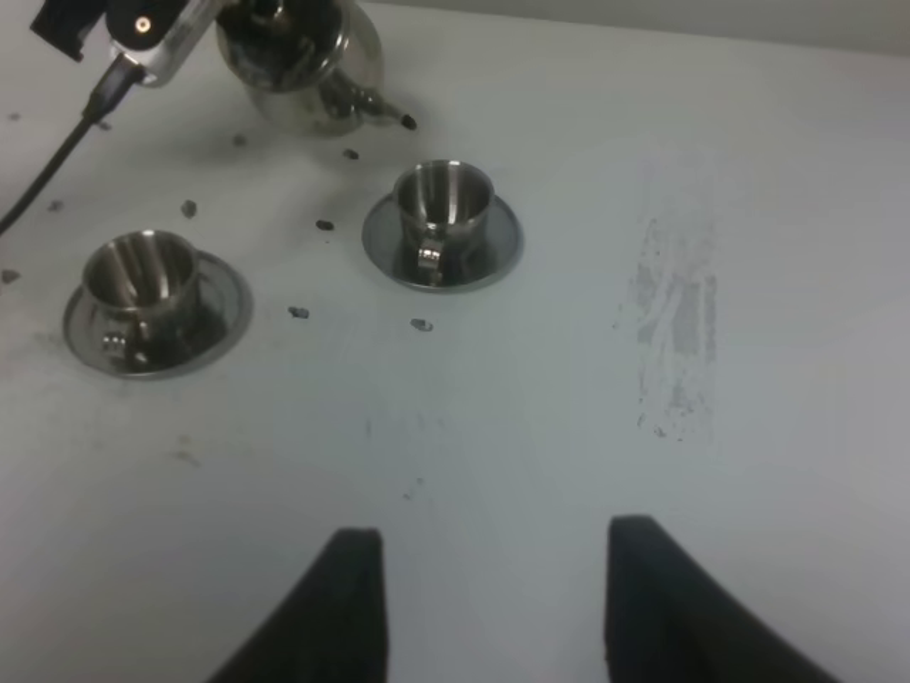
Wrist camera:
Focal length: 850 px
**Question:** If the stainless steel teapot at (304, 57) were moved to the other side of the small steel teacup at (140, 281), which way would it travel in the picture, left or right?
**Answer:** left

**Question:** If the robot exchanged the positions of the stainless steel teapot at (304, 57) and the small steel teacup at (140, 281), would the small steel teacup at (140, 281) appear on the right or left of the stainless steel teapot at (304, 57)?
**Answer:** right

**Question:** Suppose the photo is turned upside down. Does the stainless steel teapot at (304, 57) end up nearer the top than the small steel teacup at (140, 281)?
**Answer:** no

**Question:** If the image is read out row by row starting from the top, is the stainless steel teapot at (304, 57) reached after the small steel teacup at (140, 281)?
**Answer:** no

